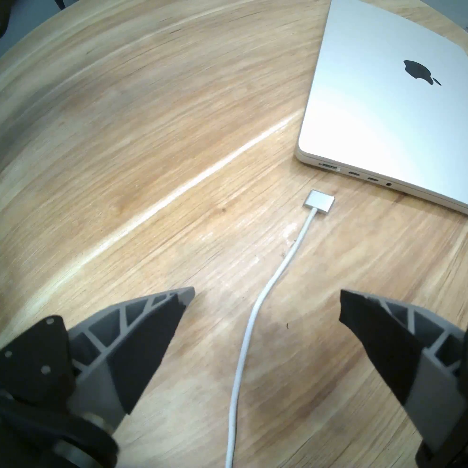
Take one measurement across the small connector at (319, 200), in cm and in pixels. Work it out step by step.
True size ≈ 1.8 cm
Endpoints: (307, 196), (331, 205)
Size in pixels = sqrt((331 - 307)^2 + (205 - 196)^2) = 26 px
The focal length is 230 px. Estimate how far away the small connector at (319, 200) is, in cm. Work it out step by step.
Distance = focal length * true size / size in pixels = 230 * 1.8 / 26 = 15.9 cm
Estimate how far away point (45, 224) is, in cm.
14.0
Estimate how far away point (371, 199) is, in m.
0.170
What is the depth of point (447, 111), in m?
0.192
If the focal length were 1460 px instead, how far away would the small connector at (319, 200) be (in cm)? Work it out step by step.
Distance = focal length * true size / size in pixels = 1460 * 1.8 / 26 = 101.1 cm
